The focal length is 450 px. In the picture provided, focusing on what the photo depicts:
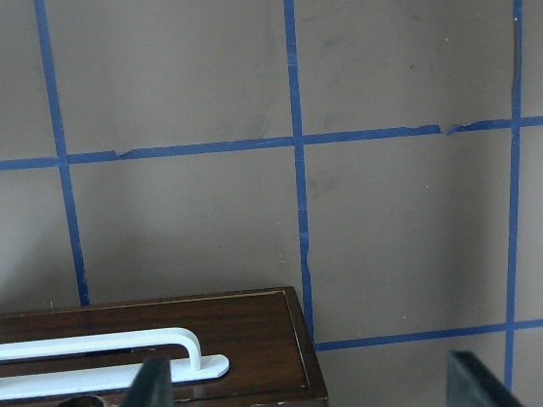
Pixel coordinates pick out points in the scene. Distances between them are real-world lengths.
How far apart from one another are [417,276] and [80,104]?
41.0 cm

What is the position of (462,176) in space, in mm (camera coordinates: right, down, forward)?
(212, -30, 498)

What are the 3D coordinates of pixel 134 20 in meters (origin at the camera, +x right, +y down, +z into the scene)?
(-0.136, -0.182, 0.446)

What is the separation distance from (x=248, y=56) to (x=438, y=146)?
0.226m

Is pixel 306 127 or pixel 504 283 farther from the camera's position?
pixel 504 283

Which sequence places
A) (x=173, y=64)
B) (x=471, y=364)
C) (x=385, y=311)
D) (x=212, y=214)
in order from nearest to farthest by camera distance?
(x=471, y=364), (x=173, y=64), (x=212, y=214), (x=385, y=311)

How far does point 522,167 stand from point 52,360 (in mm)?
513

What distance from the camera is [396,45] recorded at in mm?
466

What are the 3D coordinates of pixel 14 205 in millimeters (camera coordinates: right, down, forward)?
(-270, 2, 475)

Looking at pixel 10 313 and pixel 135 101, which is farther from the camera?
pixel 10 313

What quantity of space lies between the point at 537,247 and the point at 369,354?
0.232 m

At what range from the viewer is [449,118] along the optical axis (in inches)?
19.07

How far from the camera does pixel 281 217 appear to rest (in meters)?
0.495

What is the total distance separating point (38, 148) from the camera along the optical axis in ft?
1.525

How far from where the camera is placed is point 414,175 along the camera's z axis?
495 millimetres

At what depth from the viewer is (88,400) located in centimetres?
33.1

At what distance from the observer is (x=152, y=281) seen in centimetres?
50.0

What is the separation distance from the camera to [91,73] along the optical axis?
45.4 cm

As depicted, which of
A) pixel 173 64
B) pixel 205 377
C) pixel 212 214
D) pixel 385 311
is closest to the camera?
pixel 205 377

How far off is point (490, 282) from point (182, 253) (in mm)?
357

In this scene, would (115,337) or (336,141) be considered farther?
(336,141)

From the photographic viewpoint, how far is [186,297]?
1.641 ft

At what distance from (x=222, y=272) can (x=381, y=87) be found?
0.867ft
